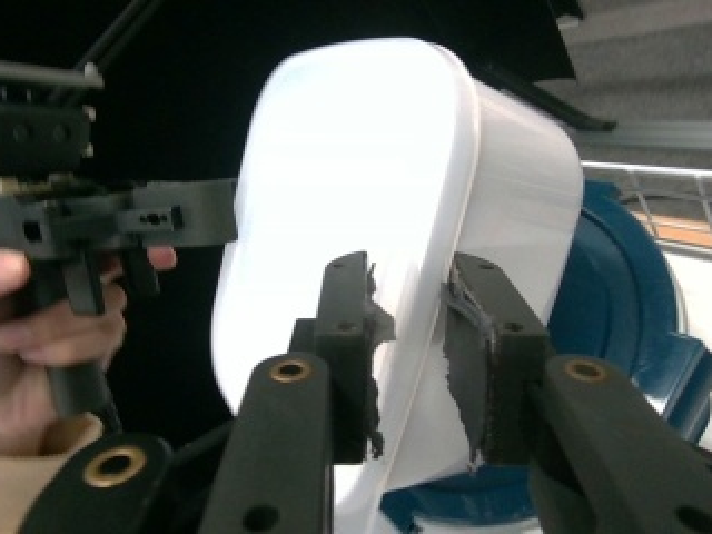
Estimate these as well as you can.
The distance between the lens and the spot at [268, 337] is 18.2 centimeters.
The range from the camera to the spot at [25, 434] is 25.1 centimeters.
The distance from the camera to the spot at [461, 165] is 10.1 centimeters.
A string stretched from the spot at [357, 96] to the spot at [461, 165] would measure 5.2 centimeters.
